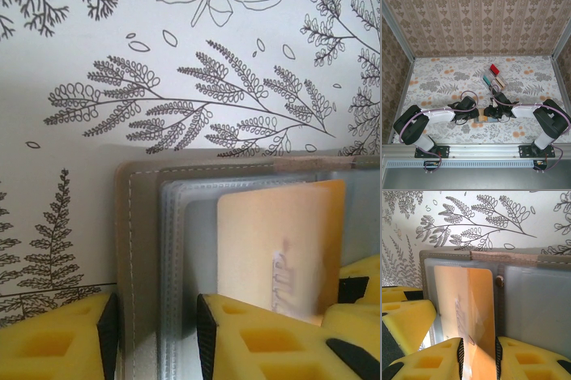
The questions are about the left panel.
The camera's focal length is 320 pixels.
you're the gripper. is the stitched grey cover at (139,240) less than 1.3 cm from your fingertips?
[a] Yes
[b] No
[b] No
